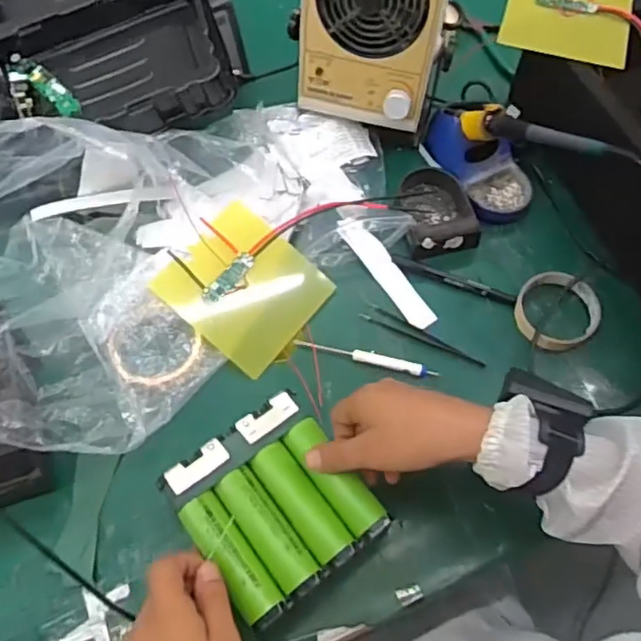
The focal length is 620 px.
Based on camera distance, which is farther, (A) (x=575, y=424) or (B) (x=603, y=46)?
(B) (x=603, y=46)

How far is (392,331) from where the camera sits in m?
0.630

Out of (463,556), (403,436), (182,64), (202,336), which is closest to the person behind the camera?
(403,436)

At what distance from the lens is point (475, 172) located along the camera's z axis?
0.695m

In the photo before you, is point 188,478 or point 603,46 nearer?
point 188,478

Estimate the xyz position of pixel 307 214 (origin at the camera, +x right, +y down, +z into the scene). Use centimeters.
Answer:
(-1.5, -11.7, 67.9)

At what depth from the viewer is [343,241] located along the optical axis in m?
0.657

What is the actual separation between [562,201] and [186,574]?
53.8cm

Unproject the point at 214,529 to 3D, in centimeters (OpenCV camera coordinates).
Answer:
(-8.2, 16.1, 47.5)

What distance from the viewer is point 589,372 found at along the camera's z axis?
608 millimetres

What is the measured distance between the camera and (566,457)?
1.445 feet

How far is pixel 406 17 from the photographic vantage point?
598 millimetres

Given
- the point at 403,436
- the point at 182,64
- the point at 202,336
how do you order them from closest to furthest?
the point at 403,436 < the point at 202,336 < the point at 182,64

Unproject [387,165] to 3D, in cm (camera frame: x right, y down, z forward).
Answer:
(7.8, -18.0, 71.8)

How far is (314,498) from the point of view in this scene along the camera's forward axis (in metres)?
0.498

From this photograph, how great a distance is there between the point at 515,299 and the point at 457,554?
0.260 m

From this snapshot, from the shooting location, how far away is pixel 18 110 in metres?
0.651

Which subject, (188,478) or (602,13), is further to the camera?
(602,13)

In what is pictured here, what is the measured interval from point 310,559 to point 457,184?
426 millimetres

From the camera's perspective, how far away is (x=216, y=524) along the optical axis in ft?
1.563

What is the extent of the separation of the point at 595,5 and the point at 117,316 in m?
0.598

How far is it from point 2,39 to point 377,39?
0.403 metres

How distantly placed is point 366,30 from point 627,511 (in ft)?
1.619
